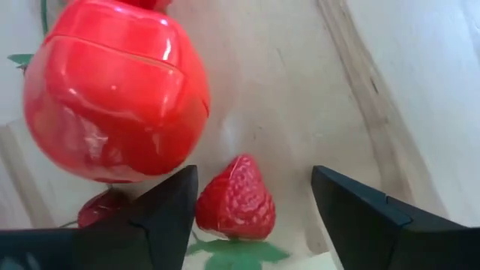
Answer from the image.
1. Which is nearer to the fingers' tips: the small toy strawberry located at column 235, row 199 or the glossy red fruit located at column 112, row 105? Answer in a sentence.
Go with the small toy strawberry.
